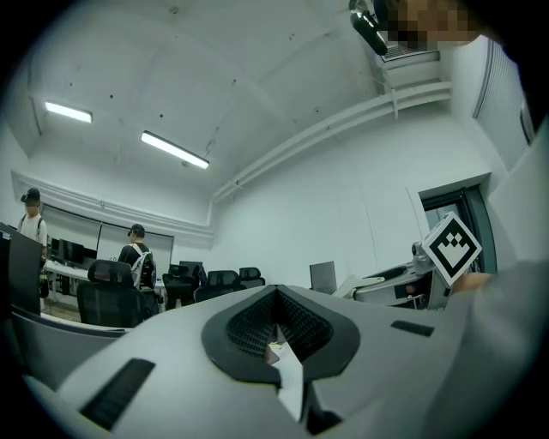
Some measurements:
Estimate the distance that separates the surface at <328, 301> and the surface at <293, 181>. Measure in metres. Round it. around 2.1 m
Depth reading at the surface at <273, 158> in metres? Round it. around 2.1 m
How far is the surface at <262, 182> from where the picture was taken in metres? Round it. around 2.6 m
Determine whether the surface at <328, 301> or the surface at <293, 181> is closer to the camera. the surface at <328, 301>
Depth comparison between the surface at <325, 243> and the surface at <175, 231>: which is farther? the surface at <175, 231>
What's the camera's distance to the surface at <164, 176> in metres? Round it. around 2.3 m
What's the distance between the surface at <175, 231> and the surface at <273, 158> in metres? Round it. around 2.8 m
